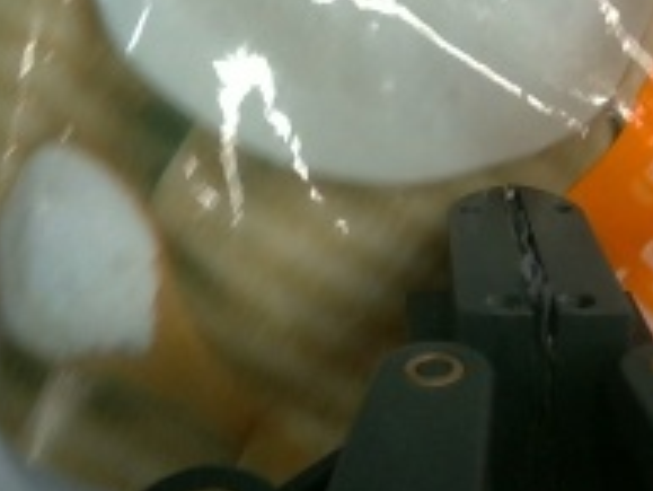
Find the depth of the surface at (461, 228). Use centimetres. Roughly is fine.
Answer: about 9 centimeters
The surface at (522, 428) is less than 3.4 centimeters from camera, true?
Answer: no
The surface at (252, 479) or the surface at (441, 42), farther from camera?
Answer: the surface at (441, 42)
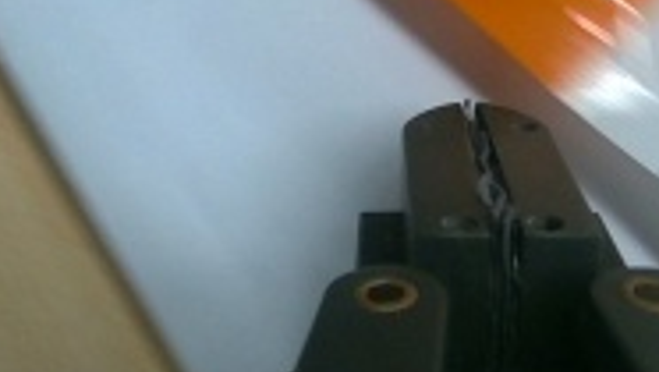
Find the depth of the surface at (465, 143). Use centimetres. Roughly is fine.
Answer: about 10 centimeters
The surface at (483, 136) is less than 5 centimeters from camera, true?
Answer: no
